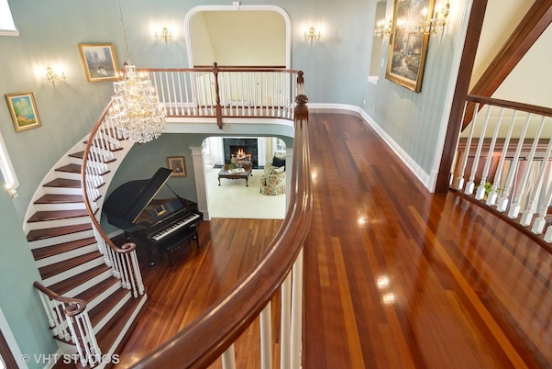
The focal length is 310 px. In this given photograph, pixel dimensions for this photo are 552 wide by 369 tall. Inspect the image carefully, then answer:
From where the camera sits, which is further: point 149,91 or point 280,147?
point 280,147

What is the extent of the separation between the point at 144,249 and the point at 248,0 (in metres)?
6.16

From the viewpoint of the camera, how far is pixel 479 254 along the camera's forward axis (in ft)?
7.05

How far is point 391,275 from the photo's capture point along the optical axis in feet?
6.44

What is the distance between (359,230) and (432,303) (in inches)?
32.5

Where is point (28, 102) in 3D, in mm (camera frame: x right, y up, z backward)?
(-4480, 1489, -5650)

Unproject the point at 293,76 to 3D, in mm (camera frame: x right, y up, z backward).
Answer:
(417, 2490, -7064)

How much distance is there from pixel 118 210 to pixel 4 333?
3.40m

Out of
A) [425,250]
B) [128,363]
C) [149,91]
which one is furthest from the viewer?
[149,91]

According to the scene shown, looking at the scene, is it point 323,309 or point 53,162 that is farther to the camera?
point 53,162

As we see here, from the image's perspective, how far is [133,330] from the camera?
4967mm

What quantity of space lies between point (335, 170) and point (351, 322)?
2.32 m

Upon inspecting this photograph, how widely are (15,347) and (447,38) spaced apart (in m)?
5.79

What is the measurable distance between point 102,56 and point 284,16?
426 cm

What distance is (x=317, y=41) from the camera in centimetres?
715

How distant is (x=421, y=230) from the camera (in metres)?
2.48

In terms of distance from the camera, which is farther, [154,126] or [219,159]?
[219,159]

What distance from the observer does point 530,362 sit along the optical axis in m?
1.38

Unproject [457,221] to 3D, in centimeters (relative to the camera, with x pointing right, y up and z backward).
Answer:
(156, -32, -260)

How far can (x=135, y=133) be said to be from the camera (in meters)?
5.22

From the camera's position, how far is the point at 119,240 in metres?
7.81

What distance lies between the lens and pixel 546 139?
480cm

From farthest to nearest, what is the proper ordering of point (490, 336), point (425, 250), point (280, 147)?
point (280, 147) → point (425, 250) → point (490, 336)
